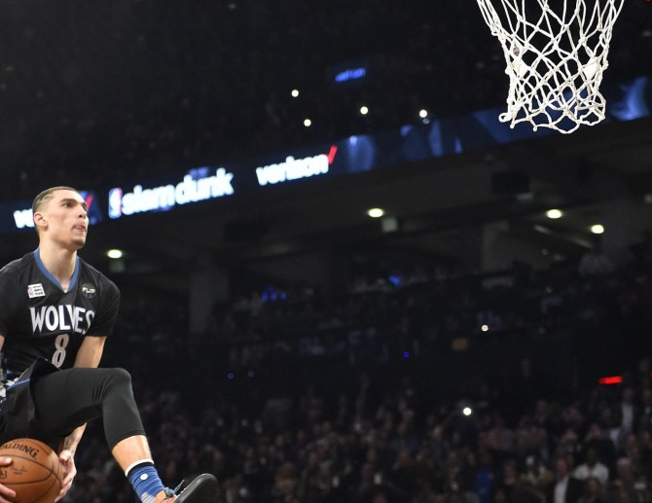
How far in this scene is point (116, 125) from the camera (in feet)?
95.2

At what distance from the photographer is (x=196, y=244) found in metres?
29.7

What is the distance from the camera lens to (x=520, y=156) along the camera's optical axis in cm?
2436

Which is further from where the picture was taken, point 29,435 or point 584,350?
point 584,350

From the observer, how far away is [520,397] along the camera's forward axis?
786 inches

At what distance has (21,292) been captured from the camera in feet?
21.3

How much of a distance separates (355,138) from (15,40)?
10.7 metres

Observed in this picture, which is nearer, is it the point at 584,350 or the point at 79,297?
the point at 79,297

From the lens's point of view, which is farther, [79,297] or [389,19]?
[389,19]

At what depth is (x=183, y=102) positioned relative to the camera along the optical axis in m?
28.2

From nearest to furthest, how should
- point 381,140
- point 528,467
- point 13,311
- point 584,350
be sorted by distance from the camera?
point 13,311
point 528,467
point 584,350
point 381,140

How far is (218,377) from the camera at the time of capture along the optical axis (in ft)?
78.8

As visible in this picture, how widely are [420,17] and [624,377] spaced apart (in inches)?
402

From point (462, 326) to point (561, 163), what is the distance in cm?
433

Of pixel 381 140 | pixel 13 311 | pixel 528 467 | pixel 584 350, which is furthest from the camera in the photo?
pixel 381 140

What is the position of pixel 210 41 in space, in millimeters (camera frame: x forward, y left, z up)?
(29642, 2428, 4425)

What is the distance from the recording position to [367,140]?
24.7 metres

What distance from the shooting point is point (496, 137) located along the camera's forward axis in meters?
23.3

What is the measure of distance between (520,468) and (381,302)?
25.4ft

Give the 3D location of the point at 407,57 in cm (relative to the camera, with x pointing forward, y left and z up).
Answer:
(2606, -149, 356)

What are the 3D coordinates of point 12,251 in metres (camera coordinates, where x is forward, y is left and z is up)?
(30.11, 6.77, 0.00)

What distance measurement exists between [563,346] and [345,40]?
9920mm

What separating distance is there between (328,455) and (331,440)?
375mm
